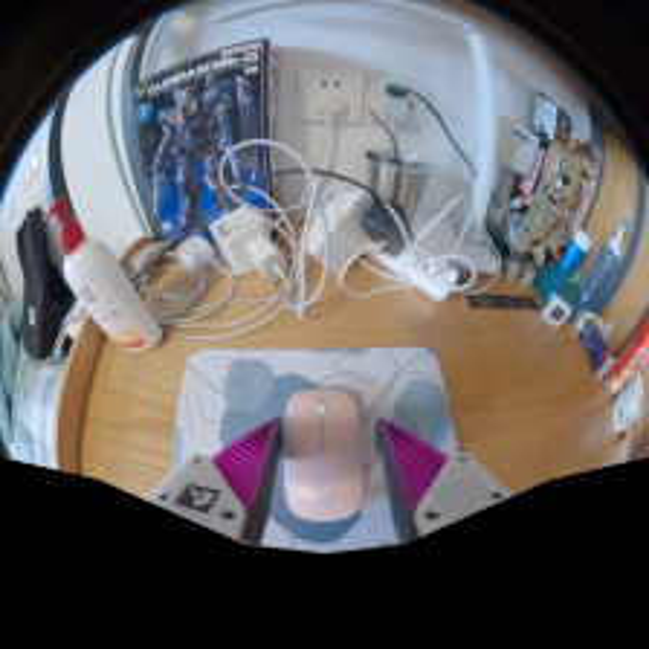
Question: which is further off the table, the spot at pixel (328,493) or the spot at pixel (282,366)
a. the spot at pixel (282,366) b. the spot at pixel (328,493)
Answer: b

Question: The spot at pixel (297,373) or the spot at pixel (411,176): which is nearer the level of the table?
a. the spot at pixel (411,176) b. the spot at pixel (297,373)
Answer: b

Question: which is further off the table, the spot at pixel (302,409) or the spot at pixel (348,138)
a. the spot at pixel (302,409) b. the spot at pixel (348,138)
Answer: b

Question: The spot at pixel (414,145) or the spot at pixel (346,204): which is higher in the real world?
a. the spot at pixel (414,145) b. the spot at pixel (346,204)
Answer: a

